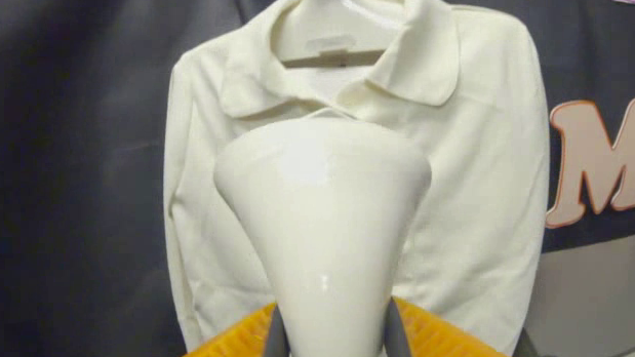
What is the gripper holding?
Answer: A smooth, white, flared object
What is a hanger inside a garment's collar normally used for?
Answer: It is used to hang up clothes so they keep their shape and don't crease.
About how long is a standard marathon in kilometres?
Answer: About 42 kilometres
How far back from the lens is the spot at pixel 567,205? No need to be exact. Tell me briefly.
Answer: Approximately 0.56m.
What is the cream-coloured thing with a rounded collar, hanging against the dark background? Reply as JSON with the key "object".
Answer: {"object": "shirt"}
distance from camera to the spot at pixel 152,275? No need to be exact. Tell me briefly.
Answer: Around 0.49m.
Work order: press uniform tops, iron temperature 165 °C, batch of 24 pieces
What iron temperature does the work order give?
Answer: 165 °C
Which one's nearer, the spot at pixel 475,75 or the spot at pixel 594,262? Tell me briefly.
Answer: The spot at pixel 475,75 is closer to the camera.
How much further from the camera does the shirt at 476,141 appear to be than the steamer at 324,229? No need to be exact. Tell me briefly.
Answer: Roughly 0.13m.
